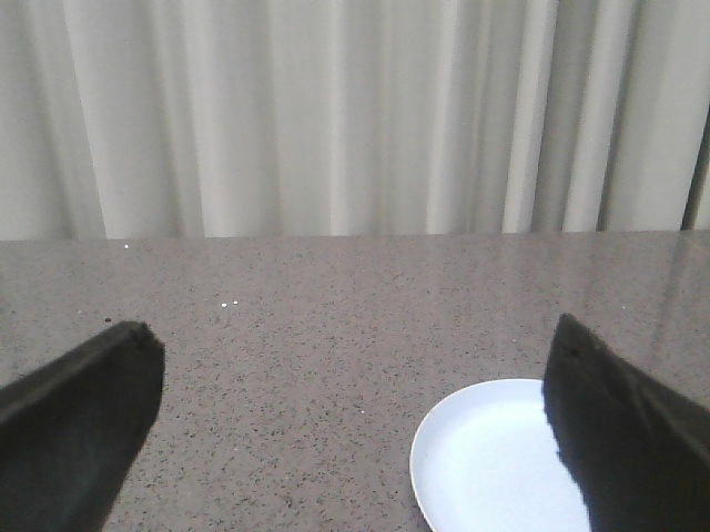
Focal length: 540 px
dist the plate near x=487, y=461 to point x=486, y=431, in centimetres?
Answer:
~2.7 cm
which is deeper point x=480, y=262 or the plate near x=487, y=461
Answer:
point x=480, y=262
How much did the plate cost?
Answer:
I can't tell its price from the photo.
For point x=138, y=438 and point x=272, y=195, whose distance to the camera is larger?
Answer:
point x=272, y=195
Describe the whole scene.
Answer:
A brownish, speckled tabletop fills the lower part of the view, and a pale curtain with vertical folds hangs behind it. A round white plate lies toward the lower right, partly hidden by one of two dark, out-of-focus gripper fingers that reach in from the left and right. The rest of the tabletop in view looks empty.
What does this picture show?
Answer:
It shows a white plate on a brown speckled surface in front of a pale curtain, with two dark blurry gripper fingers at the sides.
